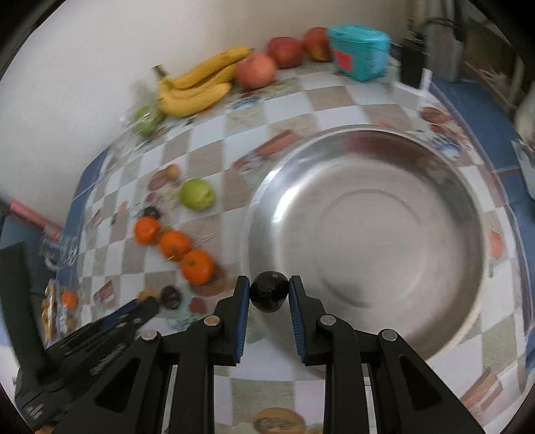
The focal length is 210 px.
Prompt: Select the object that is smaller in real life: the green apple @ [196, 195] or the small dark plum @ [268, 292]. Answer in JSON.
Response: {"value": "small dark plum"}

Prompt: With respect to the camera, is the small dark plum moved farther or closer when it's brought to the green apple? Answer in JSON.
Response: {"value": "farther"}

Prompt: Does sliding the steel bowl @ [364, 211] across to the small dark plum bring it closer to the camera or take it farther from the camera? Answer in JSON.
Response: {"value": "closer"}

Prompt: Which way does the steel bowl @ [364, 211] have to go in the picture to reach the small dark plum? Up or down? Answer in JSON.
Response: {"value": "down"}

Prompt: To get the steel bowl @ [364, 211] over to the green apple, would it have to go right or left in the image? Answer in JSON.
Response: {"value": "left"}

